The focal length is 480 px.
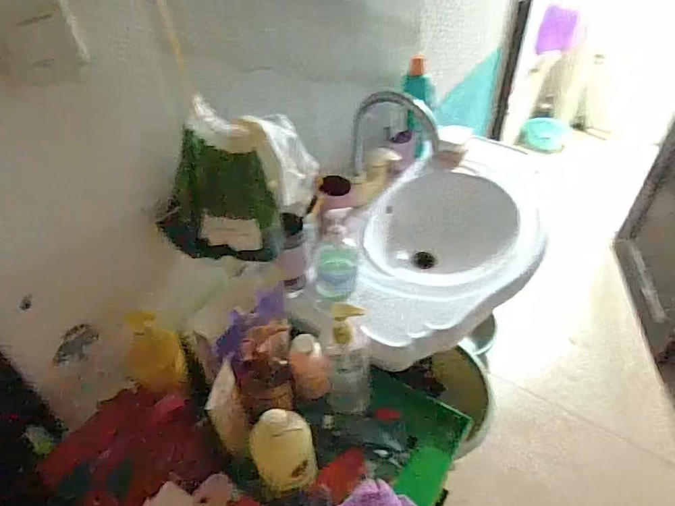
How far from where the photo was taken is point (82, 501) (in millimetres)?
650

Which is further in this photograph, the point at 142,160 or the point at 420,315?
the point at 420,315

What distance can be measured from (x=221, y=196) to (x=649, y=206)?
5.523ft

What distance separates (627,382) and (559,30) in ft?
5.098

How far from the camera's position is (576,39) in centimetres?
248.3

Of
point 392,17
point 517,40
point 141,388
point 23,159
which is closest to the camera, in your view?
point 23,159

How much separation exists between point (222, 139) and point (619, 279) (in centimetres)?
180.0

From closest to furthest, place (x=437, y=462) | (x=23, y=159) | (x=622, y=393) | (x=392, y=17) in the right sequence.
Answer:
(x=23, y=159) < (x=437, y=462) < (x=392, y=17) < (x=622, y=393)

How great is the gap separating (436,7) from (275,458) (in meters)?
1.152

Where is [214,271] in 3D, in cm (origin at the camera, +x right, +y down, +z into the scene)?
(-21.4, 3.2, 84.3)

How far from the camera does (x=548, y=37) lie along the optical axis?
219.7 cm

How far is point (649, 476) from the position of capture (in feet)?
4.346

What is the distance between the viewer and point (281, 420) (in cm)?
67.2

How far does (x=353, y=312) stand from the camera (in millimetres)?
705

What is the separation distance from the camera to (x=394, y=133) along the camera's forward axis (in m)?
1.142

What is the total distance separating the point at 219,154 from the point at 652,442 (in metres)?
1.455

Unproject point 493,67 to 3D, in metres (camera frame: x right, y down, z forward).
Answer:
(0.586, -0.694, 1.807)

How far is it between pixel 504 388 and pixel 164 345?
1253 mm

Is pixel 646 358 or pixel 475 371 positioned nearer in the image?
pixel 475 371

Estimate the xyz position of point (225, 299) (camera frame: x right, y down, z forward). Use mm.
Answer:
(-200, 82, 856)

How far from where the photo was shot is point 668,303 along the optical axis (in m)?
1.628

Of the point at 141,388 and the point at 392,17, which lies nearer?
the point at 141,388
